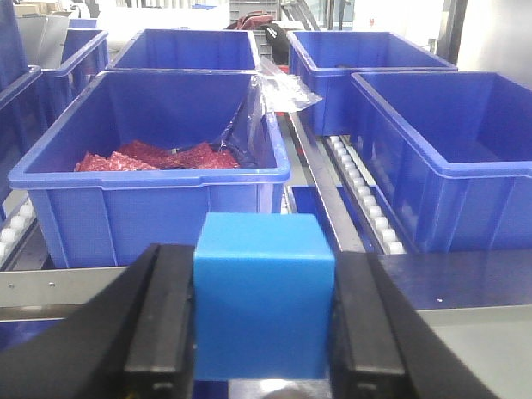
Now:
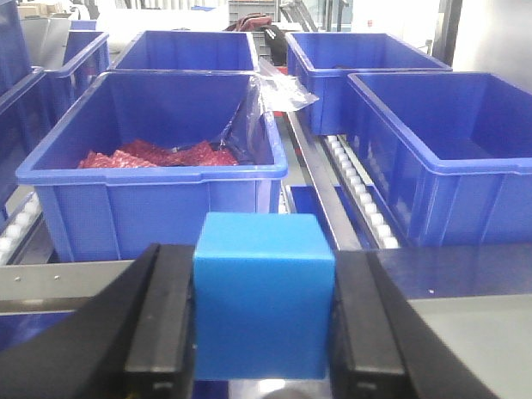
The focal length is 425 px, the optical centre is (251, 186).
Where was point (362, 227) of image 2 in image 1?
[366, 230]
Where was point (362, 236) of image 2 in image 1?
[366, 240]
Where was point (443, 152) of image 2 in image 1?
[451, 154]
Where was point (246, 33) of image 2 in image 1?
[247, 32]
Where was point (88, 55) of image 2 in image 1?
[86, 54]
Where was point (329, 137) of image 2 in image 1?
[332, 137]
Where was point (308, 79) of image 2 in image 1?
[310, 78]
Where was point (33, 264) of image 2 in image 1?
[27, 270]
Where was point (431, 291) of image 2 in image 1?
[439, 300]
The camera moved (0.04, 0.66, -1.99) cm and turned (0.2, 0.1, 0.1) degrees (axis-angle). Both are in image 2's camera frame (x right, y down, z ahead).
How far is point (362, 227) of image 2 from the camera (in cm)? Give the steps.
In image 1: (366, 230)
Lens distortion: small
Corrected for the turn = (366, 230) rotated by (-0.2, -0.1, -0.1) degrees = (365, 231)
Parallax in y = 231 - 227 = 4 px, too small to triangulate
Depth ≈ 76.7 cm
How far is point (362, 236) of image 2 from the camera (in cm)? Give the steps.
In image 1: (366, 240)
Lens distortion: small
Corrected for the turn = (366, 240) rotated by (-0.2, -0.1, -0.1) degrees = (365, 241)
Parallax in y = 241 - 236 = 5 px, too small to triangulate
Depth ≈ 76.6 cm
